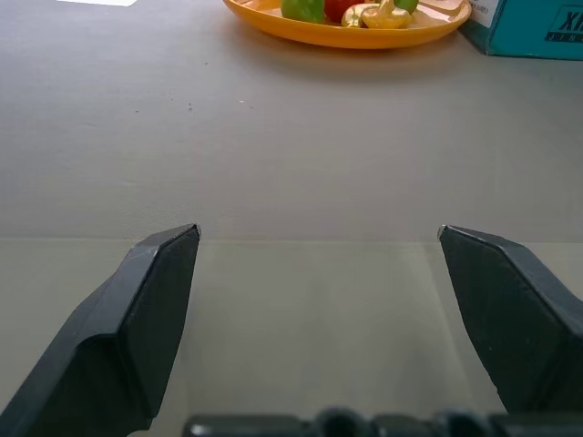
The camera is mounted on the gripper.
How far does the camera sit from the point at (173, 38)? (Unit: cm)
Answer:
About 28.7 cm.
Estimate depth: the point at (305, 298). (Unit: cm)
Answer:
About 11.7 cm.
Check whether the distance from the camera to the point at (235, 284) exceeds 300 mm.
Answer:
Nope.
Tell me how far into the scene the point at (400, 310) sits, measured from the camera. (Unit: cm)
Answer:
About 11.3 cm.
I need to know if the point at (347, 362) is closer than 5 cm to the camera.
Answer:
Nope.
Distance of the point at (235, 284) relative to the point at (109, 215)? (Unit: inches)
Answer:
About 2.5 in.
